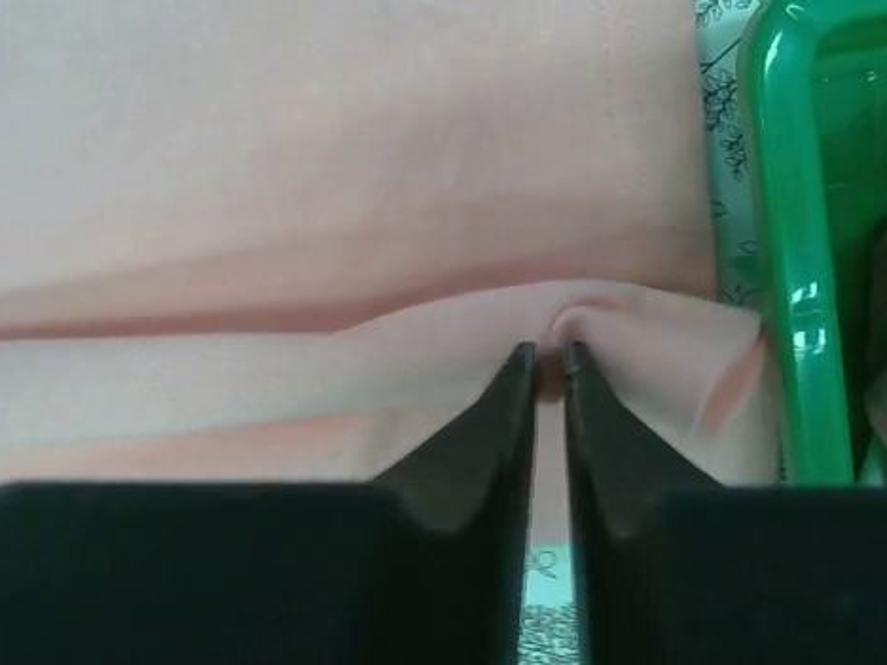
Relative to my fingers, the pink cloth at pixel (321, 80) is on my left.
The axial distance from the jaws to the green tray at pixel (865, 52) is 8.2 cm.
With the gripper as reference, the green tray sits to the right.
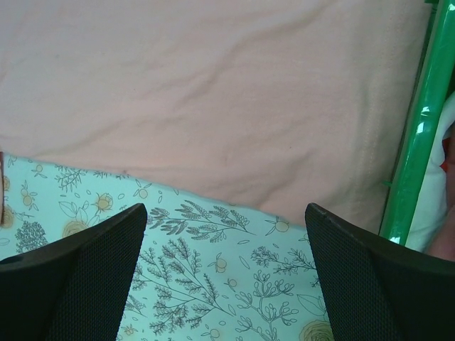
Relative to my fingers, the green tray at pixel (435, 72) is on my right.
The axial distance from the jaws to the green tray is 5.1 cm.
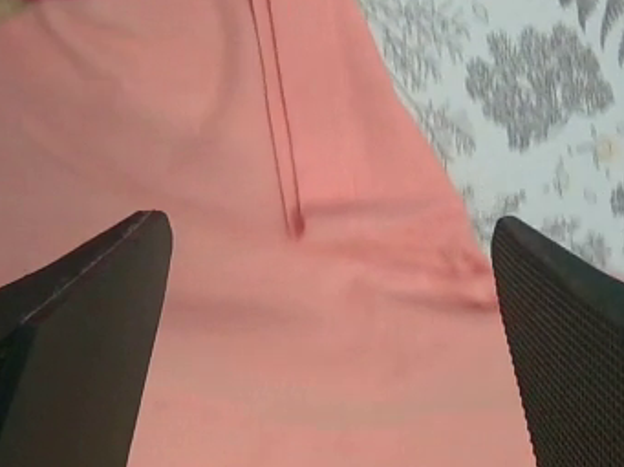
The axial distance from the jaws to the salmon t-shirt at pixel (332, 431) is 1.6 cm.
